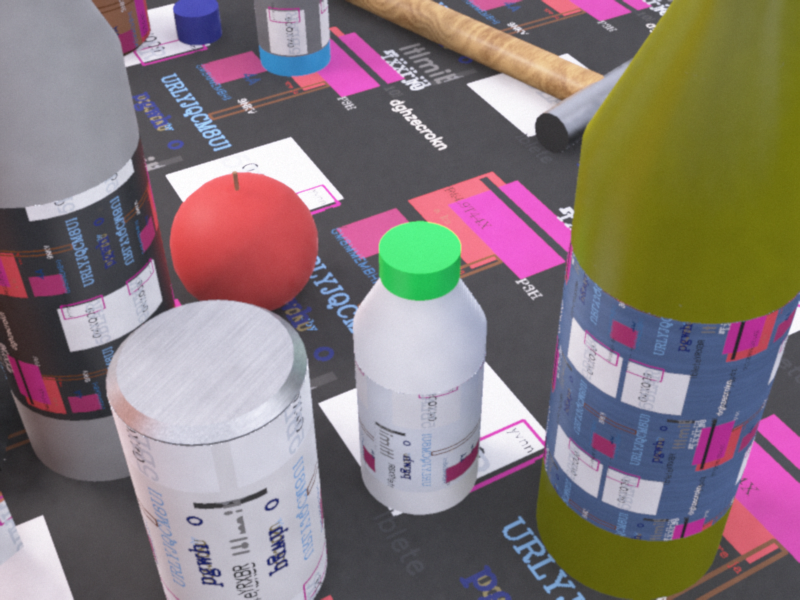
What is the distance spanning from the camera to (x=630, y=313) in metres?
0.321

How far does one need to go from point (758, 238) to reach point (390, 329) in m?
0.143

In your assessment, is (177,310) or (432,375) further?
(432,375)

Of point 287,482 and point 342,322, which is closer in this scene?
point 287,482

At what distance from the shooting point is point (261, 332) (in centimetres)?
35.4

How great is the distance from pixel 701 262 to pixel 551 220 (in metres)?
0.300

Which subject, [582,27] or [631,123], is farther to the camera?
[582,27]

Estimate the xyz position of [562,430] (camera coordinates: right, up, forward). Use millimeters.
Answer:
(59, -48, 383)

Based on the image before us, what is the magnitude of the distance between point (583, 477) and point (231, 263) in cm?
20.2

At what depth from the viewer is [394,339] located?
15.21 inches

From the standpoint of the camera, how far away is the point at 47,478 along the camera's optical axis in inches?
18.21

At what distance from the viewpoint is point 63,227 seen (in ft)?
1.216

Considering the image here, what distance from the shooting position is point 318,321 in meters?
0.536

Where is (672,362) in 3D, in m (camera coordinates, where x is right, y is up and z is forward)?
(0.085, -0.019, 0.326)

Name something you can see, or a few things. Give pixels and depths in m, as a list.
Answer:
- cylinder (197, 21): 0.741 m
- can (222, 451): 0.327 m

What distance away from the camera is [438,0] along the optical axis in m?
0.802

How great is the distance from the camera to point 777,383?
50.0 centimetres

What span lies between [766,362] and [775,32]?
4.38 inches
